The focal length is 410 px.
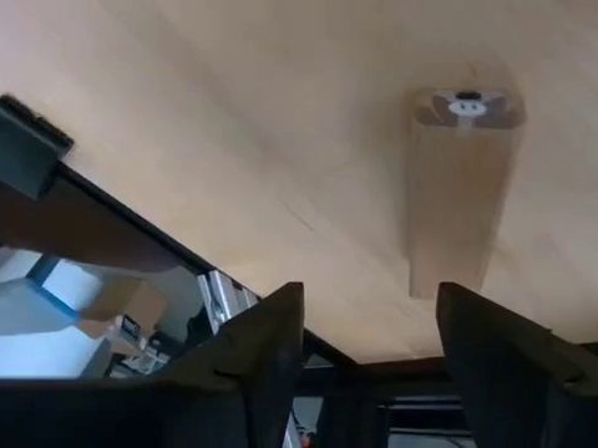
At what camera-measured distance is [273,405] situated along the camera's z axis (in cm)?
7.4

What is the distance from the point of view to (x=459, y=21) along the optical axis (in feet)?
0.268

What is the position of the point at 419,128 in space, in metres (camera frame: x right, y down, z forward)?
(0.029, -0.023, 0.094)

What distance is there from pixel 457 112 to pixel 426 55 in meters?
0.015

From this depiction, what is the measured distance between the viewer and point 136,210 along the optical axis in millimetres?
182

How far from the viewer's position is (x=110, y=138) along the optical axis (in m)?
0.149

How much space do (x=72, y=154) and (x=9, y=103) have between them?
0.025 m

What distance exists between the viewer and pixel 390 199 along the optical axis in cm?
12.8

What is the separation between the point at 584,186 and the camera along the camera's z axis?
0.100 meters

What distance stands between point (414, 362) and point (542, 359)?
0.537 feet

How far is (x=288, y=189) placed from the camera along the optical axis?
0.140 meters

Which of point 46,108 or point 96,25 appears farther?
point 46,108

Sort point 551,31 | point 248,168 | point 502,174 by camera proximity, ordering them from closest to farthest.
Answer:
point 551,31 → point 502,174 → point 248,168

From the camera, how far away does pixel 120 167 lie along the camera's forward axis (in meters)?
0.161

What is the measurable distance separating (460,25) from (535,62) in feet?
0.060

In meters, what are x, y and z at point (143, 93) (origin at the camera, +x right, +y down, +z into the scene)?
(-0.047, -0.040, 0.127)

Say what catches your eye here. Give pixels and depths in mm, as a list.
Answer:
- tan block [459,187]: 104 mm

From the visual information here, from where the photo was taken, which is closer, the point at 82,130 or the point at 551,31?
the point at 551,31
